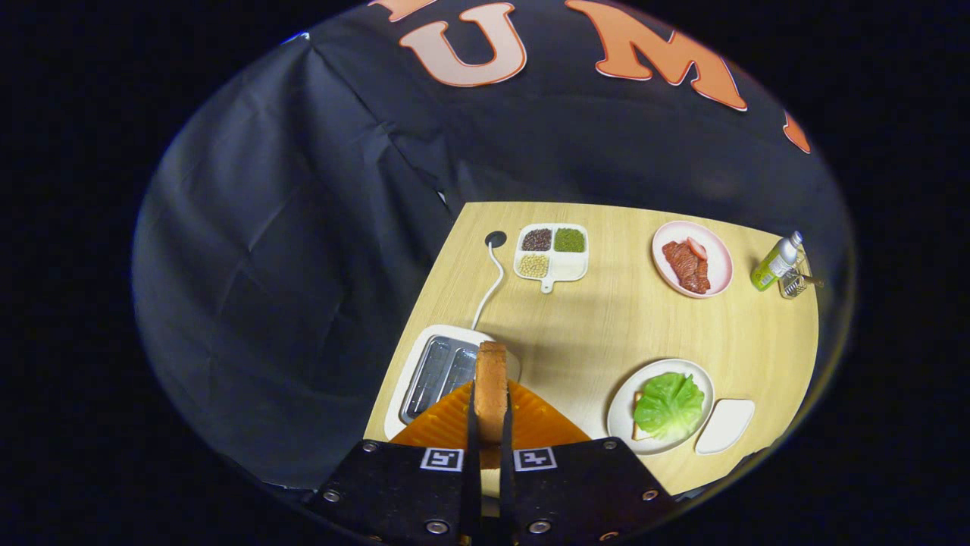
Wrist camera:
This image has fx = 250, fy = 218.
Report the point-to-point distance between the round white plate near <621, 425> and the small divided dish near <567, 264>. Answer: about 368 mm
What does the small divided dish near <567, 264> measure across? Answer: about 157 mm
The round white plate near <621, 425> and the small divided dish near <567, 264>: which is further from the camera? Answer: the small divided dish
